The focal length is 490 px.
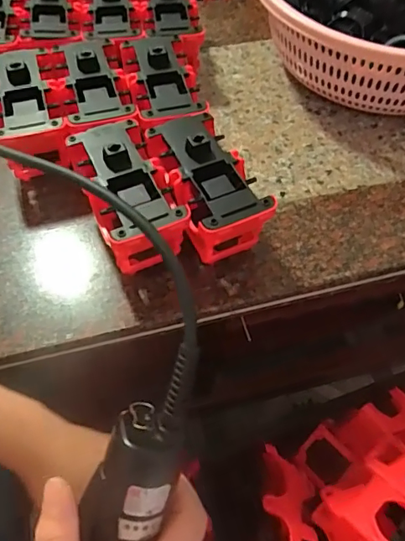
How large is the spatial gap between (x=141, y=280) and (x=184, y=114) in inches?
7.48

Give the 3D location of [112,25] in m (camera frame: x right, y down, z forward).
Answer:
(-0.120, -0.328, 0.626)

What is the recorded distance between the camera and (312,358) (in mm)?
1060

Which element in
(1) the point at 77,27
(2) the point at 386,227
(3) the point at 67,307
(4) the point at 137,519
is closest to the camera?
(4) the point at 137,519

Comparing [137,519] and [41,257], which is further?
[41,257]

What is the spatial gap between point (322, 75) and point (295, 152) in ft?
0.361

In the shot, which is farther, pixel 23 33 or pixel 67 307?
pixel 23 33

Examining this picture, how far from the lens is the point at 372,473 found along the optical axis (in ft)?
1.958

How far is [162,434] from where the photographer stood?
0.241m

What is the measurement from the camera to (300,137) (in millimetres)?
646

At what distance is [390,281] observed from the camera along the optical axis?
779 millimetres

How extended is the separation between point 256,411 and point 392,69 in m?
0.868

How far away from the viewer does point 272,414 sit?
48.85 inches

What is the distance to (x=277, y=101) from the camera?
0.688 meters

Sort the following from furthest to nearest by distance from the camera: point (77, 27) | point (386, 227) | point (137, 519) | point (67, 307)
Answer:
point (77, 27), point (386, 227), point (67, 307), point (137, 519)

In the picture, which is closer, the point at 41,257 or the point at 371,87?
the point at 41,257

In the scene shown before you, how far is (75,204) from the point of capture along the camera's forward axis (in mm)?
568

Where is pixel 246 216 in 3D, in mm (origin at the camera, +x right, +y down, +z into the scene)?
(42, -51, 456)

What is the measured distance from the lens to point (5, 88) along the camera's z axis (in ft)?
1.761

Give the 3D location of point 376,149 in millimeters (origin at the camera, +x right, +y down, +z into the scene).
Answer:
(232, -161, 639)

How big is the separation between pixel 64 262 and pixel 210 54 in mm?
437

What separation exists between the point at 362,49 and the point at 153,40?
0.255 meters

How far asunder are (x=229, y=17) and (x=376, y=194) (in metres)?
0.451
